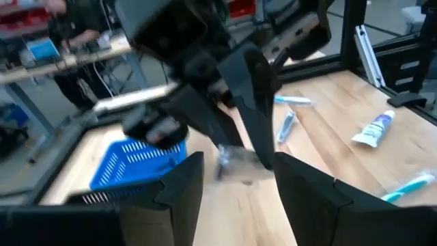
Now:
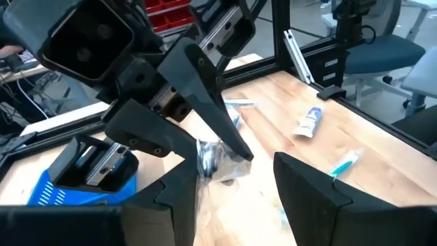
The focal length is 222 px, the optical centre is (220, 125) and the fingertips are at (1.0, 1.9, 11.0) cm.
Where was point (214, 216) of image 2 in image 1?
[257, 212]
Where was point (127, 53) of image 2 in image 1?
[197, 45]
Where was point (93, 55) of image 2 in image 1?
[170, 42]
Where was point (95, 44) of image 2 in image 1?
[174, 34]
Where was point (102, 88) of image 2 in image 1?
[173, 69]
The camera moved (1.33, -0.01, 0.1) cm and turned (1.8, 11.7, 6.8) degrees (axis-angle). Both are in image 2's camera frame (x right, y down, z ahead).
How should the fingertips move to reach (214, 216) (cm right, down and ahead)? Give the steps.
In image 1: (257, 212)
Lens distortion: small
Corrected for the turn = (257, 212) rotated by (-1.8, -11.7, -6.8) degrees = (222, 216)
Shift in x = 222 - 214 = 8 px, too small to triangulate
Estimated depth ≈ 31.2 cm
Right of the camera ≈ -0.8 cm
Down from the camera ≈ 13.0 cm
Offset = (right, down, depth) - fingertips = (-0.8, 13.0, 31.2) - (1.0, 1.9, 11.0) = (-1.8, 11.1, 20.2) cm
Is that point where the fingertips would close? no
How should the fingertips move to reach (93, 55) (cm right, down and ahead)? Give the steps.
In image 1: (170, 42)
Lens distortion: small, but the point shifts too little to triangulate reliably
Estimated depth ≈ 12.8 cm
Right of the camera = (x - centre x) · depth / focal length = (93 - 220) · 12.8 / 222 = -7.3 cm
Down from the camera = (y - centre y) · depth / focal length = (55 - 125) · 12.8 / 222 = -4.0 cm
Offset = (right, down, depth) - fingertips = (-7.3, -4.0, 12.8) - (1.0, 1.9, 11.0) = (-8.3, -5.9, 1.8) cm
Is that point where the fingertips would close? no
